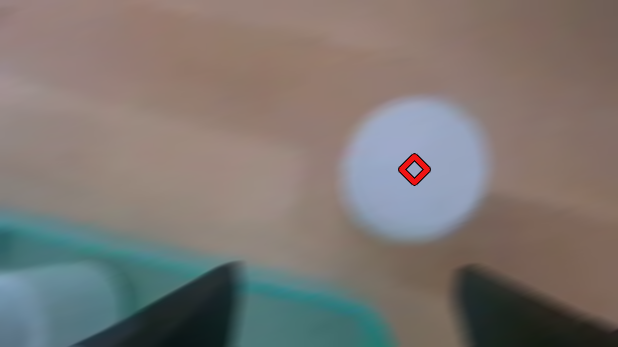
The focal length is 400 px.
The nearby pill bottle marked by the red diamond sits four inches from the camera.
